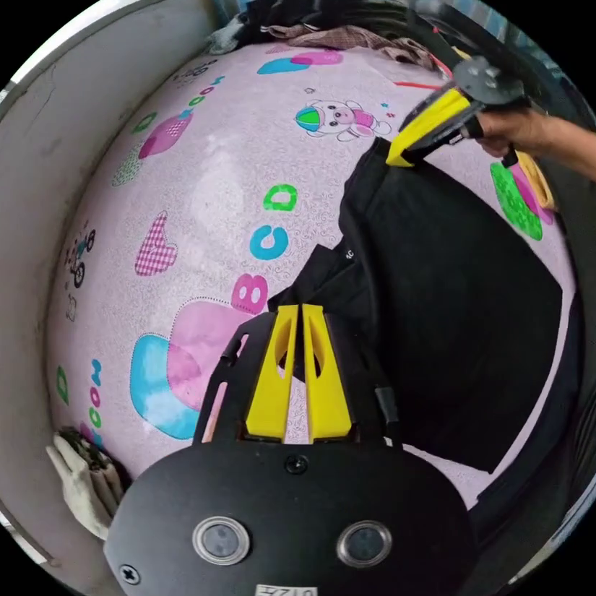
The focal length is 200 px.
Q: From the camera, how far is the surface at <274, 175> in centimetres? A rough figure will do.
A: 24
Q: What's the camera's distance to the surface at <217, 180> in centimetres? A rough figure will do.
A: 25
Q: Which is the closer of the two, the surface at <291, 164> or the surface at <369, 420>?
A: surface at <369, 420>
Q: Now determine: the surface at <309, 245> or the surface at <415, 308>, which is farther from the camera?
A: surface at <309, 245>
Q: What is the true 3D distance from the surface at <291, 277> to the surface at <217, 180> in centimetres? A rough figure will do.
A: 18
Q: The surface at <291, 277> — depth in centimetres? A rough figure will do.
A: 21
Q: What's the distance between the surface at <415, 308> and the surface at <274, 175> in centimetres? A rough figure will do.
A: 23
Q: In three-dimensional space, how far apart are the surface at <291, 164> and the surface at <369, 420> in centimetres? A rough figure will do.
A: 28
